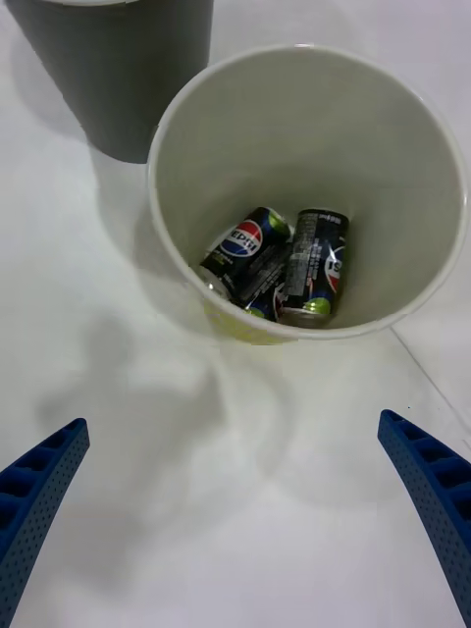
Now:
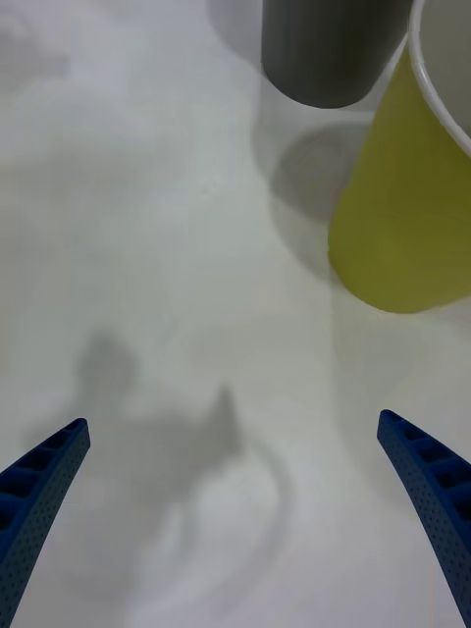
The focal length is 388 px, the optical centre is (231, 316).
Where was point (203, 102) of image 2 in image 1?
[43, 196]
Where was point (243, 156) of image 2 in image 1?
[99, 238]
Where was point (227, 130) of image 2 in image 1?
[75, 217]
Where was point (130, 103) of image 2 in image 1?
out of view
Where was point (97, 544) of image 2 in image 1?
out of view
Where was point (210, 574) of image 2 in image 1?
out of view
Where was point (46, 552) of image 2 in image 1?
out of view
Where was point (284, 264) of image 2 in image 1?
[168, 332]
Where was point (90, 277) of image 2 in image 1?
out of view
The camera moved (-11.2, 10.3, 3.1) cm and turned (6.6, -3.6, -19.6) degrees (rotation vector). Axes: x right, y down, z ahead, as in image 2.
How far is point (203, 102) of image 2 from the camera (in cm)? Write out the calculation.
In image 1: (43, 196)
Lens distortion: small
Corrected for the turn = (43, 196) rotated by (-6.6, 3.6, 19.6) degrees = (118, 197)
Parallax in y = 197 - 102 = 95 px
Pixels from centre = 197 - 316 = -119 px
Depth = (focal length * move down - pixels from centre * move ahead) / parallax = (388 * 10.3 - (-119) * 3.1) / 95 = (3996.4 - (-368.9)) / 95 = 4365.3 / 95 = 46.0 cm
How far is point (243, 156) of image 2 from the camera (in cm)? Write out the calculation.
In image 1: (99, 238)
Lens distortion: small
Corrected for the turn = (99, 238) rotated by (-6.6, 3.6, 19.6) degrees = (153, 250)
Parallax in y = 250 - 156 = 94 px
Pixels from centre = 250 - 316 = -66 px
Depth = (focal length * move down - pixels from centre * move ahead) / parallax = (388 * 10.3 - (-66) * 3.1) / 94 = (3996.4 - (-204.6)) / 94 = 4201 / 94 = 44.7 cm
